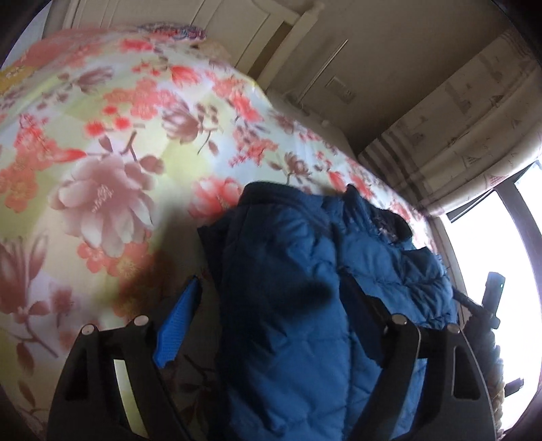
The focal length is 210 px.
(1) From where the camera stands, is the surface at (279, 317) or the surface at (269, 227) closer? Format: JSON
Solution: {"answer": "surface at (279, 317)"}
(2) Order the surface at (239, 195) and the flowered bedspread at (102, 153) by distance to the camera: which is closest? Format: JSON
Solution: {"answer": "flowered bedspread at (102, 153)"}
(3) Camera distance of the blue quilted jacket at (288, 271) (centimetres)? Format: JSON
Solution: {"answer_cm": 12.2}
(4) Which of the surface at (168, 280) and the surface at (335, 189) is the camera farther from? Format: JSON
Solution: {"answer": "surface at (335, 189)"}
